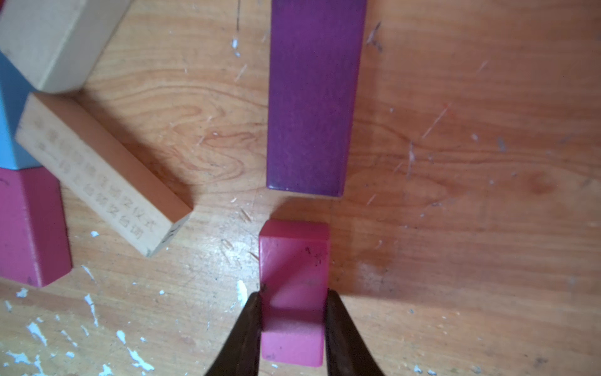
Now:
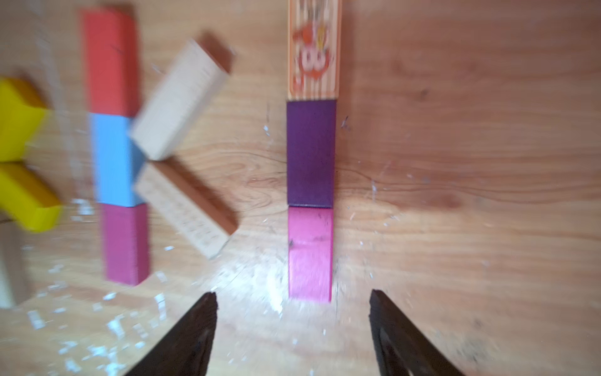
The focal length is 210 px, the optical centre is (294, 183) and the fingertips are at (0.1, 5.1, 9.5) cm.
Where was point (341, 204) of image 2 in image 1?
[356, 180]
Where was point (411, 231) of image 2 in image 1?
[463, 228]
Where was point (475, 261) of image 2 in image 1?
[557, 277]
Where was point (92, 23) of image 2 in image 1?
out of view
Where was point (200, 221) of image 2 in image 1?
[125, 198]
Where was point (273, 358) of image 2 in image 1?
out of view
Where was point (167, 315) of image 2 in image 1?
[100, 322]
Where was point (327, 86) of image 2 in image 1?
out of view
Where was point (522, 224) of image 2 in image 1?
out of view
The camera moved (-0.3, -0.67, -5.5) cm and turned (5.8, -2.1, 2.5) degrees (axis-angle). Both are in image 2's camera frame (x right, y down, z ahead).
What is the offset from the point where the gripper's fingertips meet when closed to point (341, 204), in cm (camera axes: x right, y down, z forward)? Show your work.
Match in image 1: (356, 180)
Lens distortion: small
Corrected for the turn = (356, 180) rotated by (-5.8, 2.1, -2.5) degrees = (365, 198)
Disparity in x = 365 - 341 = 24 px
Pixels from centre = 365 - 294 = 71 px
Depth = (focal length · move right - pixels from centre · move ahead) / disparity = (210 · (-0.3) - 71 · (-5.5)) / 24 = (-63 - (-390.5)) / 24 = 327.5 / 24 = 13.6 cm
Right of the camera = (x - centre x) · depth / focal length = (341 - 294) · 13.6 / 210 = 3.0 cm
Down from the camera = (y - centre y) · depth / focal length = (204 - 183) · 13.6 / 210 = 1.4 cm
Offset = (right, down, depth) - fingertips = (3.0, 1.4, 13.6) - (0.1, 5.1, 9.5) = (2.9, -3.7, 4.1) cm
Would the fingertips close on that exact spot? no
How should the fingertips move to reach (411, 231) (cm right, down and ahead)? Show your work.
Match in image 1: (463, 228)
Lens distortion: small
Corrected for the turn = (463, 228) rotated by (-5.8, 2.1, -2.5) degrees = (483, 244)
Disparity in x = 483 - 411 = 72 px
Pixels from centre = 483 - 294 = 189 px
Depth = (focal length · move right - pixels from centre · move ahead) / disparity = (210 · (-0.3) - 189 · (-5.5)) / 72 = (-63 - (-1039.5)) / 72 = 976.5 / 72 = 13.6 cm
Right of the camera ≈ 7.6 cm
Down from the camera ≈ 2.9 cm
Offset = (right, down, depth) - fingertips = (7.6, 2.9, 13.6) - (0.1, 5.1, 9.5) = (7.5, -2.2, 4.1) cm
Would the fingertips close on that exact spot? no
